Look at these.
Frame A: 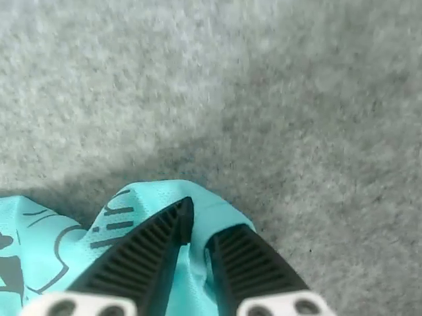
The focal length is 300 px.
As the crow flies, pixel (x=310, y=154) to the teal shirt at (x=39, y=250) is 13.9 cm.
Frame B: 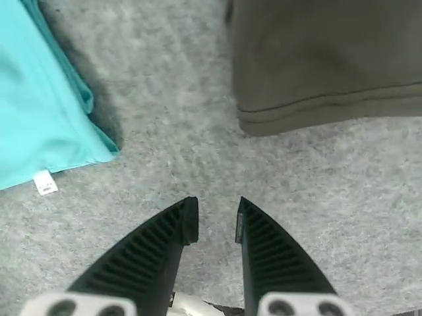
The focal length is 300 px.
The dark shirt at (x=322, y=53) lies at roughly 14.0 cm from the camera.
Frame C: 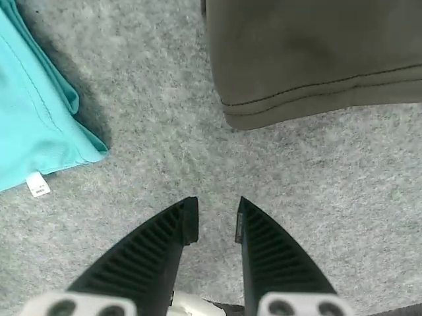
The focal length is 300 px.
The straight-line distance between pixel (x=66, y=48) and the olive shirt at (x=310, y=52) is 12.9 cm.
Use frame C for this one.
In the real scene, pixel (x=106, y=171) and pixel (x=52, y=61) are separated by 7.5 cm, point to point.
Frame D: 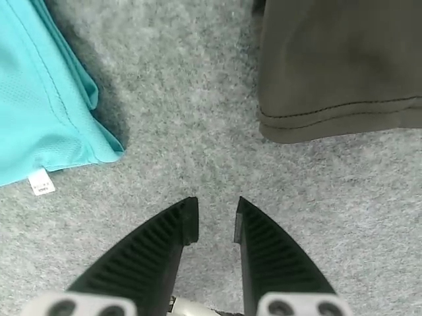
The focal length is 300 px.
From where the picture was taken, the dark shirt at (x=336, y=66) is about 12.6 cm away.
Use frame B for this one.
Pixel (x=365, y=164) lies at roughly 19.2 cm from the camera.
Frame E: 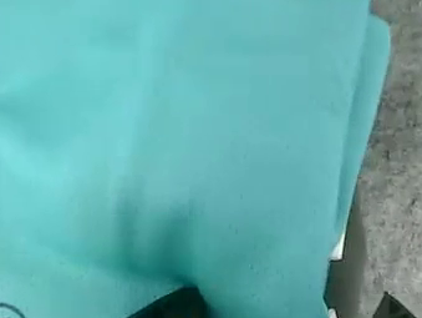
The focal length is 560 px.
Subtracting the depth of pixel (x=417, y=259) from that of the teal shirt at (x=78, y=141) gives -5.6 cm.
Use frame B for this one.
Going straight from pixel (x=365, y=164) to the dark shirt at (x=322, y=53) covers 8.7 cm.
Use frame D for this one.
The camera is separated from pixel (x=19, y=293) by 27.4 cm.
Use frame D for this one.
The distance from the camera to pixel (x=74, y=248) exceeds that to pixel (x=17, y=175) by 5.1 cm.
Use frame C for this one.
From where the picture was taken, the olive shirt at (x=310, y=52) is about 14.0 cm away.
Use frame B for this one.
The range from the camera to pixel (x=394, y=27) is 13.1 cm.
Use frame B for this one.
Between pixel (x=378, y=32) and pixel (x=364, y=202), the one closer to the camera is pixel (x=378, y=32).
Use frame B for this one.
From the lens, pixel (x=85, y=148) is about 18.5 cm away.
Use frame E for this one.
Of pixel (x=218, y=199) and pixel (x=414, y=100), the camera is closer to pixel (x=218, y=199).
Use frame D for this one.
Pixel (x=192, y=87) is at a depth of 15.4 cm.
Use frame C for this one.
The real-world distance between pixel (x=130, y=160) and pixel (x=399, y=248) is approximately 21.0 cm.
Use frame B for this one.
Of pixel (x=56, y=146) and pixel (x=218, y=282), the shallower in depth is pixel (x=56, y=146).
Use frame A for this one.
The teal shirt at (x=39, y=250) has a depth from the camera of 14.0 cm.
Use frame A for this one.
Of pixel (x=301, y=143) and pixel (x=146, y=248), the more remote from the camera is pixel (x=301, y=143).
